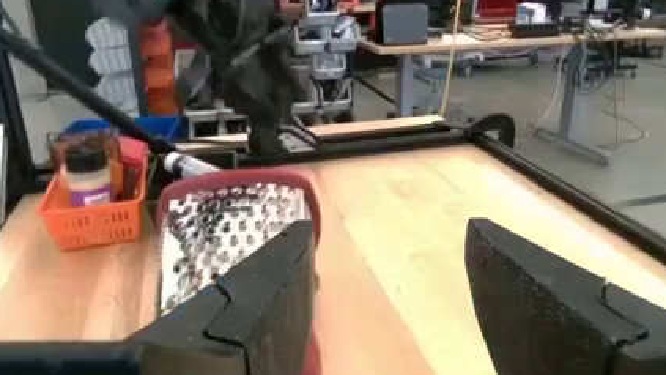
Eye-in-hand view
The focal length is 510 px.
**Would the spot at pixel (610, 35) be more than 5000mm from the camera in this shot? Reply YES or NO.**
NO

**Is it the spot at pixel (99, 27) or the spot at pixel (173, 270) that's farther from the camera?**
the spot at pixel (99, 27)

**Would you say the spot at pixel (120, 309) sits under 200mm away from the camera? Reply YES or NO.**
NO

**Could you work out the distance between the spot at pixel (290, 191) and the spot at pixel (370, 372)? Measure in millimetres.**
~175mm

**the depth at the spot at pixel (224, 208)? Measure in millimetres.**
~451mm

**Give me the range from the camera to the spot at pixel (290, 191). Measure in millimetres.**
~485mm

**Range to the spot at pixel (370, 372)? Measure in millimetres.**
~426mm

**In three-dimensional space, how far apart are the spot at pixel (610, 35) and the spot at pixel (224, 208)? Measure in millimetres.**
~2974mm

